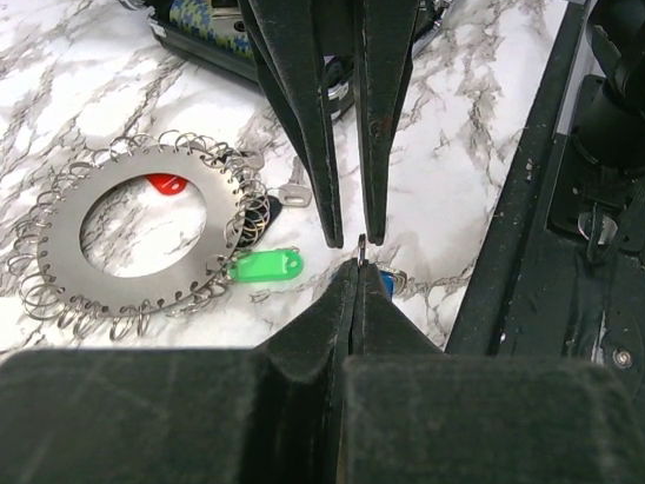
If this photo were mirrored horizontally, on which side of the gripper would the black mounting rail at [612, 283] appear, right or left?
=> left
From the camera's view, to catch the red key at [165, 183] before it topples sideways into the silver key at [294, 194], put the support on its left or right side?
=> right
Which appears later when sweeping across the photo from left to right, the black mounting rail at [612, 283] or the red key at [165, 183]?
=> the black mounting rail
In image coordinates where y increases downward, which object has the bigger y value: the green key at [265, 266] or the red key at [165, 183]?
=> the green key
In the camera view, which side of the silver key at [294, 194], left or right, faces away from the gripper?
=> left
Were the photo printed and hung upside down on a wall, which of the red key at [165, 183] or the black mounting rail at [612, 283] would be seen nearer the floor?
=> the red key
